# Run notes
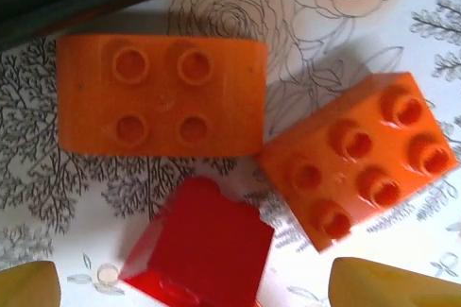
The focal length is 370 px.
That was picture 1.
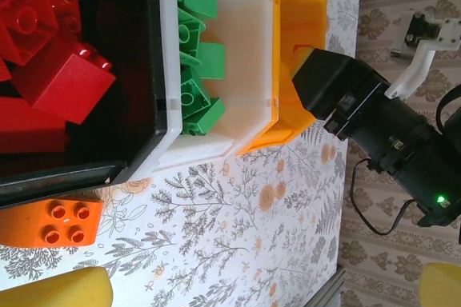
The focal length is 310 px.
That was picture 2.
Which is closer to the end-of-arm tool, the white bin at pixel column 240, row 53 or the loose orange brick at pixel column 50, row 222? loose orange brick
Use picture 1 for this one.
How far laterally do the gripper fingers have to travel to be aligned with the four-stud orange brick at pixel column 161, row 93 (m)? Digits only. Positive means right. -0.009
